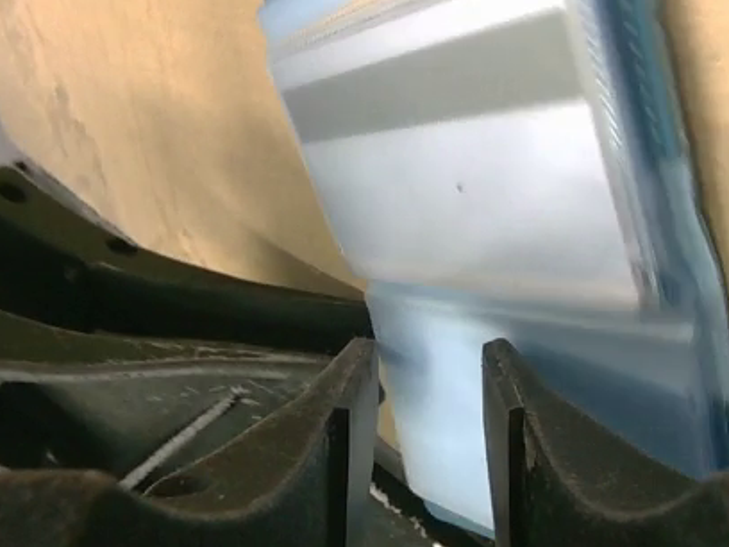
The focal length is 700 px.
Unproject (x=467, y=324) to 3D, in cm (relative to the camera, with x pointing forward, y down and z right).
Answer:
(15.3, 1.1, 2.3)

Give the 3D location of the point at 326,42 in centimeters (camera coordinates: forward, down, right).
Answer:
(14.6, -4.8, -0.8)

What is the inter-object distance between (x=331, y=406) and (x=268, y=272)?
0.520 ft

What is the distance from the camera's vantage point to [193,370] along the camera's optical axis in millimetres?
168

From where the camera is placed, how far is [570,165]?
0.11 meters

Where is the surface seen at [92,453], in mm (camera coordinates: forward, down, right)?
(182, 45, -68)

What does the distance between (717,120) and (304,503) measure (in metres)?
0.07

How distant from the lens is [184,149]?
0.894 feet

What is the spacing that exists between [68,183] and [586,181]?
43.6cm

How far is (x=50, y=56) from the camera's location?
36.8 centimetres

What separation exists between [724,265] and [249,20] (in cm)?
13.7

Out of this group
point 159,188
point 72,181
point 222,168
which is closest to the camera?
point 222,168

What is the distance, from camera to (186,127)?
261mm

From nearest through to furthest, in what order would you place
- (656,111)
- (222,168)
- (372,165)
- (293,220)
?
(656,111)
(372,165)
(293,220)
(222,168)

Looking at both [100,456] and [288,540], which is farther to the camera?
[100,456]

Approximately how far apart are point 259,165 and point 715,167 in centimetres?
15.3

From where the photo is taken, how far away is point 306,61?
156 millimetres

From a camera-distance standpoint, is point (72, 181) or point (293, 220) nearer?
point (293, 220)

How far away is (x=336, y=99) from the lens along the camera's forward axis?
0.15 meters

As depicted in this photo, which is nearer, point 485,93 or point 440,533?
point 485,93

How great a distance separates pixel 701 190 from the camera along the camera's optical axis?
0.10m

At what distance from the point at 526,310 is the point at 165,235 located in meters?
0.25

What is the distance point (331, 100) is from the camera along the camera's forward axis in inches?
6.07
